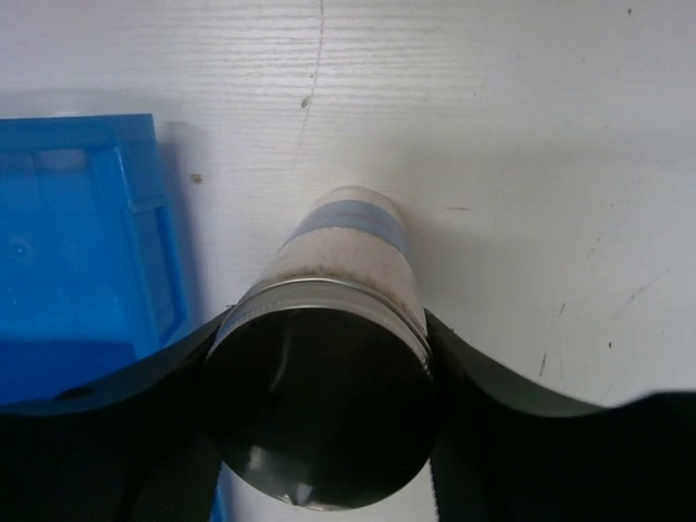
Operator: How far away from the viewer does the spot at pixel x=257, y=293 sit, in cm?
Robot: 11.0 cm
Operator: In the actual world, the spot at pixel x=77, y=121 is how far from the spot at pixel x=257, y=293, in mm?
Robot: 117 mm
